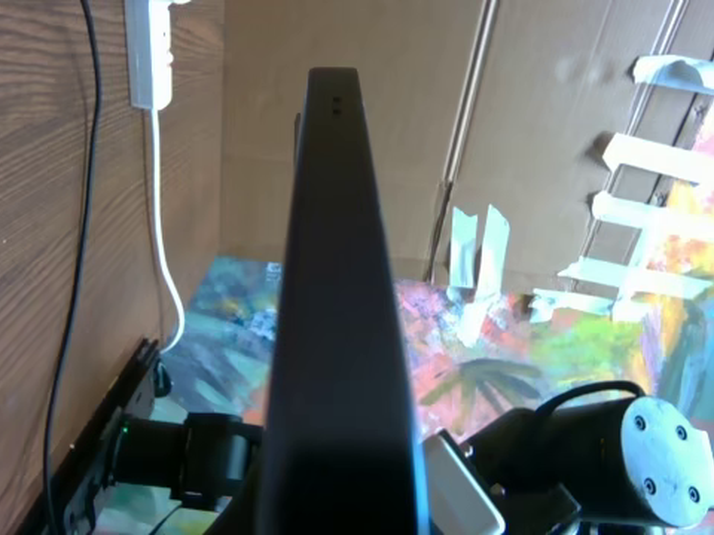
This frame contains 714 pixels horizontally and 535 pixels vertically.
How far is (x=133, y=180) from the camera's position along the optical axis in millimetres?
504

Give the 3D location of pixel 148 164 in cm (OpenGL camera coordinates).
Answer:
(-23.9, 11.8, -54.1)

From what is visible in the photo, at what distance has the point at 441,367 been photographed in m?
1.15

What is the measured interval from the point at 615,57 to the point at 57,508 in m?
1.03

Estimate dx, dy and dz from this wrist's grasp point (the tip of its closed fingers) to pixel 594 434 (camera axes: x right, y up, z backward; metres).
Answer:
(0.119, -0.046, -0.140)

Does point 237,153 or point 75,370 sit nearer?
point 75,370

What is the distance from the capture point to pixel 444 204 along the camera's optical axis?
967 mm

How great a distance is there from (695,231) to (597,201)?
0.23 metres

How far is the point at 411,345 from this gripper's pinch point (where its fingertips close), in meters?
1.04

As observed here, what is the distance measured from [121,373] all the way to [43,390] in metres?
0.16

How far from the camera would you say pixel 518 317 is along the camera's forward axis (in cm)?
109.2

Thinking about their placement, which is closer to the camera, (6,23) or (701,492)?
(701,492)

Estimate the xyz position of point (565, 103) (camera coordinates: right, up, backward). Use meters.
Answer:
(0.380, 0.300, -0.896)

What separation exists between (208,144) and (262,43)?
0.20m

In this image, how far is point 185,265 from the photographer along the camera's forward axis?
75.0cm

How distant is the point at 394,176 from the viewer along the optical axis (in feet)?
3.08

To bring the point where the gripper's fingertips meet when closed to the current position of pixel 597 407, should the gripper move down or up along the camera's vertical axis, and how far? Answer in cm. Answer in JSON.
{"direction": "down", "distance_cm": 3.6}

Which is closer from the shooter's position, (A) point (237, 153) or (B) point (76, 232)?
(B) point (76, 232)

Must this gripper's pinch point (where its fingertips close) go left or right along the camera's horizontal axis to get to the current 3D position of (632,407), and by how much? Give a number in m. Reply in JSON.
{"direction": "right", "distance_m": 0.135}

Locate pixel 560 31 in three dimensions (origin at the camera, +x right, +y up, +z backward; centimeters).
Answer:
(34.9, 40.7, -84.5)

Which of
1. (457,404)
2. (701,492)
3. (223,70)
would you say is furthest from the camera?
(457,404)

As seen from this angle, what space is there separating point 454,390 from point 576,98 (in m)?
0.69

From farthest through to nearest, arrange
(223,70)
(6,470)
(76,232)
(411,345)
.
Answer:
(411,345)
(223,70)
(76,232)
(6,470)

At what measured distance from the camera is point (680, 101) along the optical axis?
0.91 m

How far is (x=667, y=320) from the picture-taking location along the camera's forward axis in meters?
1.11

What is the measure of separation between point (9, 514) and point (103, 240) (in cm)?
23.8

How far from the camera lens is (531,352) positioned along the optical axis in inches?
44.75
